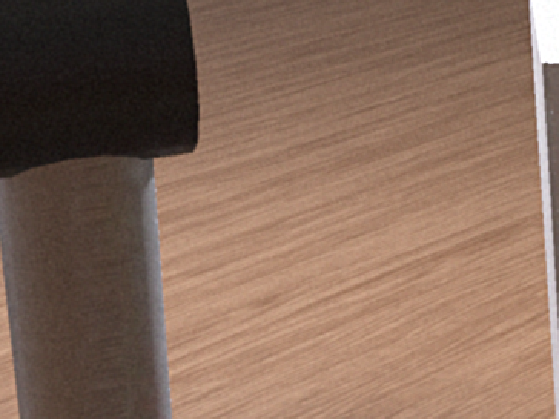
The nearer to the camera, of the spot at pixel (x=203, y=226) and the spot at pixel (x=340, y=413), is the spot at pixel (x=340, y=413).
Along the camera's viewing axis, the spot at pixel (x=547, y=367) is 213 centimeters out.
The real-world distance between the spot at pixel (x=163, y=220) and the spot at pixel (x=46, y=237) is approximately 196 centimeters.
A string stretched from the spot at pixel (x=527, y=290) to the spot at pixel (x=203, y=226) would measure 56 centimeters.
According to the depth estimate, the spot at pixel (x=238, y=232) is 275 centimeters from the camera.
